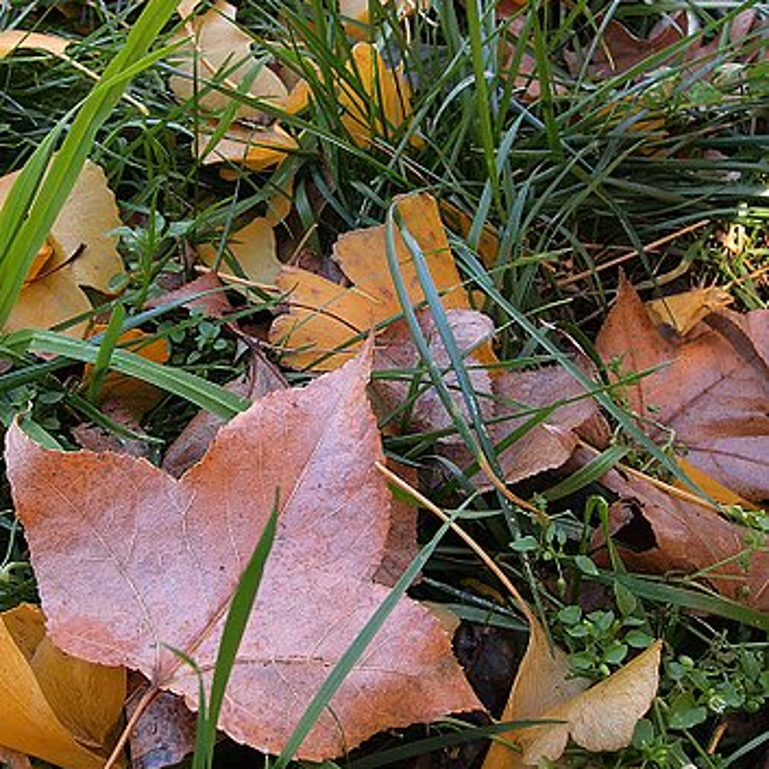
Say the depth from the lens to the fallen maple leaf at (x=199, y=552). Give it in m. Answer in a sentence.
The fallen maple leaf at (x=199, y=552) is at a depth of 0.427 metres.
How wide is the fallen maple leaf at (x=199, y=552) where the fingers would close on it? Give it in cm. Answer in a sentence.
A gripper closing on the fallen maple leaf at (x=199, y=552) needs an opening of about 11.7 centimetres.
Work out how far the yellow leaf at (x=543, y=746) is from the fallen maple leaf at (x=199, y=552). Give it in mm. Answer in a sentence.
The Euclidean distance from the yellow leaf at (x=543, y=746) to the fallen maple leaf at (x=199, y=552) measures 91 millimetres.
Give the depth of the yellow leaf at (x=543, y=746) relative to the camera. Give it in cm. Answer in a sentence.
The yellow leaf at (x=543, y=746) is at a depth of 43.8 centimetres.
